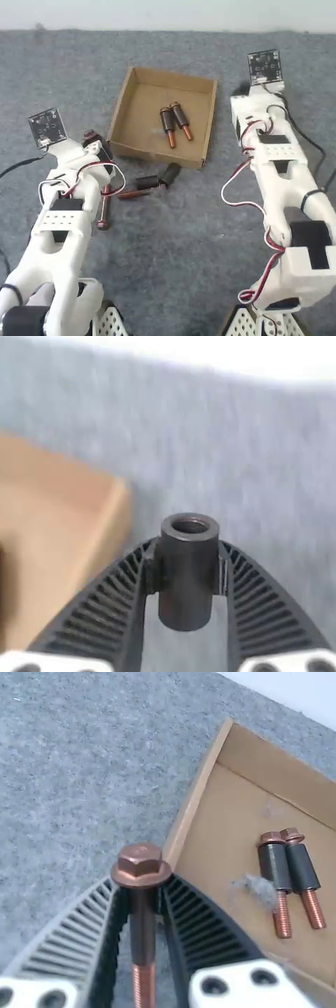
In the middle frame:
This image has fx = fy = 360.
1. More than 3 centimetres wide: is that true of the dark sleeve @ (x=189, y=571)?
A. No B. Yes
A
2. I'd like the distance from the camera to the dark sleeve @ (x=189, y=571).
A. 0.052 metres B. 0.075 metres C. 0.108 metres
C
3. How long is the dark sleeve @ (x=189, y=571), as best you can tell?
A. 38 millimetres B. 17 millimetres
A
